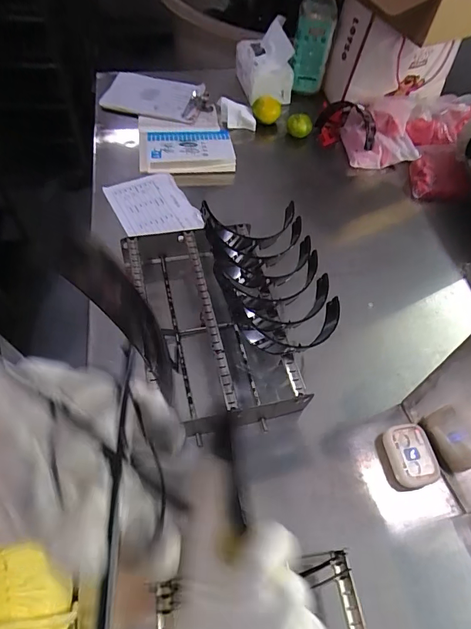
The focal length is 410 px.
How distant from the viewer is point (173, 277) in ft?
2.359

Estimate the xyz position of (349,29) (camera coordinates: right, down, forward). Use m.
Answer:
(0.229, -0.573, 0.833)

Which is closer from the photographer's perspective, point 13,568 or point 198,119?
point 13,568

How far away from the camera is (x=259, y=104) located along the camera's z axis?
87.5 cm

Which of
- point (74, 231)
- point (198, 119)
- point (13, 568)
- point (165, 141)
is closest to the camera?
point (13, 568)

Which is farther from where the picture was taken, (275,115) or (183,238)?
(275,115)

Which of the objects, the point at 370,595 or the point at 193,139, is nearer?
the point at 370,595

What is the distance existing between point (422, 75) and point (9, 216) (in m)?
1.353

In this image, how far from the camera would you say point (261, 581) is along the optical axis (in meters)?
0.191

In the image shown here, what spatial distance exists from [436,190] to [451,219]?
81mm

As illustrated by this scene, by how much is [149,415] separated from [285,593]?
11.0 cm

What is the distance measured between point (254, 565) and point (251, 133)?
0.874 meters

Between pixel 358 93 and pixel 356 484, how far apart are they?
2.815ft

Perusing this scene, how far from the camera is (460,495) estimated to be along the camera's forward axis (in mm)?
504

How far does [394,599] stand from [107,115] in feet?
3.360

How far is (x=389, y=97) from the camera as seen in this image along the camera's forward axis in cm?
93.4

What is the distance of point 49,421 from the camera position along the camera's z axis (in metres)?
0.164

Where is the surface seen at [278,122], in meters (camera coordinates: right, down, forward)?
(0.094, -0.425, 0.916)

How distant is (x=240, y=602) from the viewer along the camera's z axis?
189 mm

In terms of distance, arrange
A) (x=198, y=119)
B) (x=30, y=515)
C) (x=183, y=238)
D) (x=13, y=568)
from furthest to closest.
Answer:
1. (x=198, y=119)
2. (x=183, y=238)
3. (x=13, y=568)
4. (x=30, y=515)

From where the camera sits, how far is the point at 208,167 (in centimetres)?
78.7

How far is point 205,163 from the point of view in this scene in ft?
2.569

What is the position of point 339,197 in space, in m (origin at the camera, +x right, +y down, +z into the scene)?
(0.235, -0.263, 0.933)
